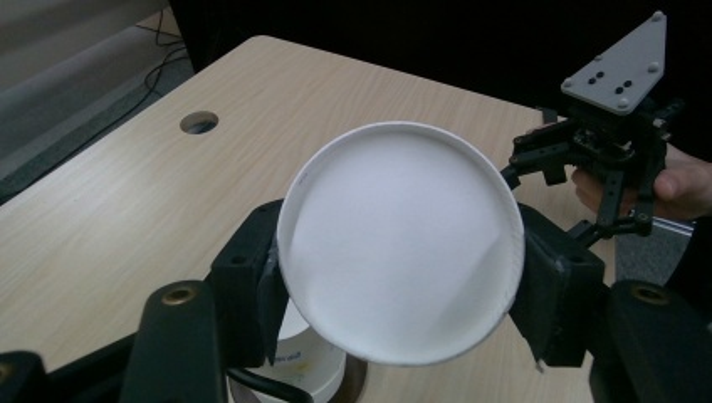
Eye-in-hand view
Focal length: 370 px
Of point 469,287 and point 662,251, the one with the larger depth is point 662,251.
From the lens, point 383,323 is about 8.0 cm away.
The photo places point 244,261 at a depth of 7.2 cm.
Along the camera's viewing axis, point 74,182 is 40.4 cm out.
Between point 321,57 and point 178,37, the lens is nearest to point 321,57.
